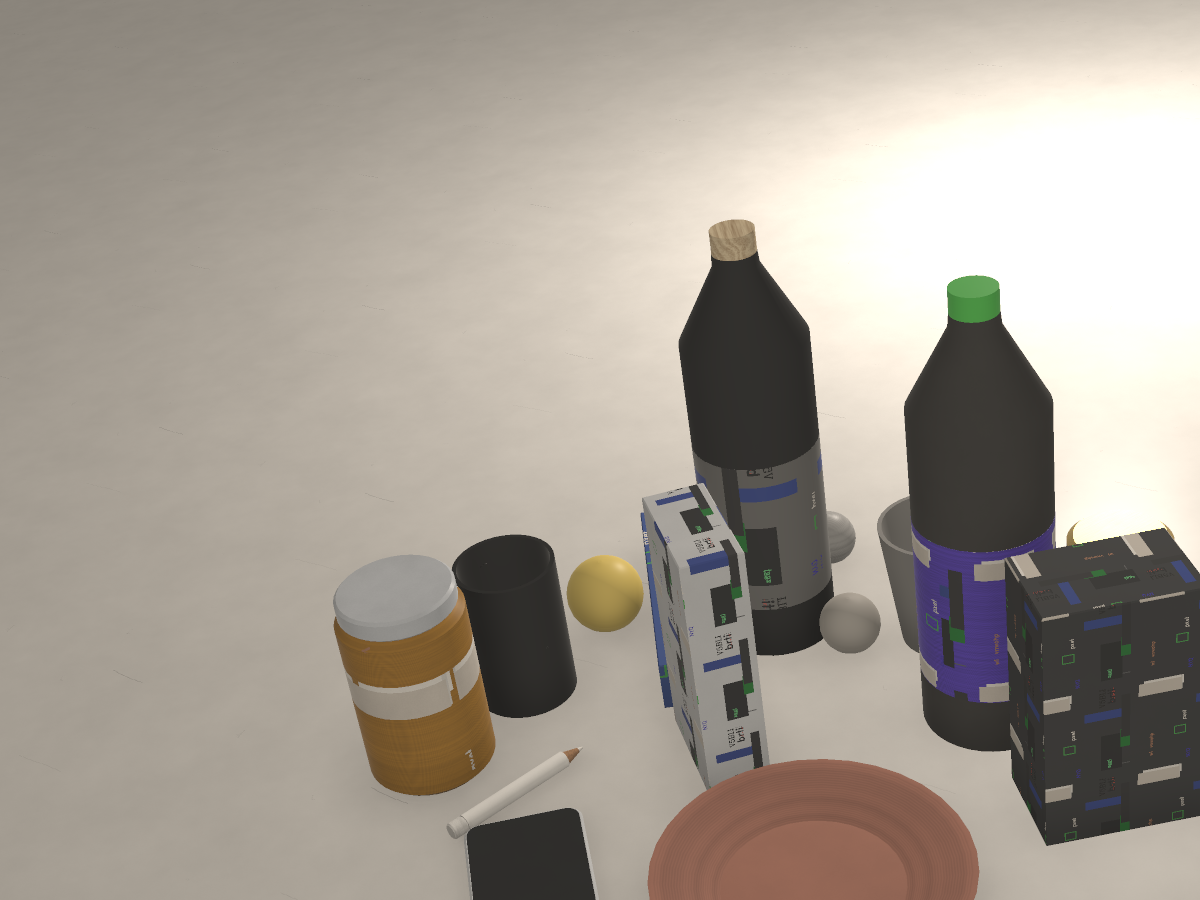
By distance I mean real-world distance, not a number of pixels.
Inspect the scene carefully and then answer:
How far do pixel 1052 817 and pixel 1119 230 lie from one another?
88.8 centimetres

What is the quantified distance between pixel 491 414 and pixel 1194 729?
0.774 m

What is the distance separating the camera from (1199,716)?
1046mm

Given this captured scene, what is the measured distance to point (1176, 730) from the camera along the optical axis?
104.9 centimetres

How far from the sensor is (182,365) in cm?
183.6

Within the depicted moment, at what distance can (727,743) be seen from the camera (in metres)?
1.138

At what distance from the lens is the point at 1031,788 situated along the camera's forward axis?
1.091m

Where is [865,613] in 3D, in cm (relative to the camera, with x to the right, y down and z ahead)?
(18.4, 11.3, 124.7)

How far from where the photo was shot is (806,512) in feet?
4.042

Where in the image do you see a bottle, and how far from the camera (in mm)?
(974, 509), 1070 mm

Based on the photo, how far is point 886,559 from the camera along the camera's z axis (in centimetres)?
123.2

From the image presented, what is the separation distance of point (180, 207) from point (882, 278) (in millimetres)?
927

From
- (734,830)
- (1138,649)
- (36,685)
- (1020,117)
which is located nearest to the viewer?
(1138,649)

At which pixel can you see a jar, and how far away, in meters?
[413, 674], 1.145 meters

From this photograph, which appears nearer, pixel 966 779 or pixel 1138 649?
pixel 1138 649

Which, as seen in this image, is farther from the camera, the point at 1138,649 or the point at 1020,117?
the point at 1020,117

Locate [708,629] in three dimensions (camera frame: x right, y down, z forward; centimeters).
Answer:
(6.6, 10.9, 109.3)

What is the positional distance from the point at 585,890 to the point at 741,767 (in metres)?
0.131

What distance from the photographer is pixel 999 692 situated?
1136mm
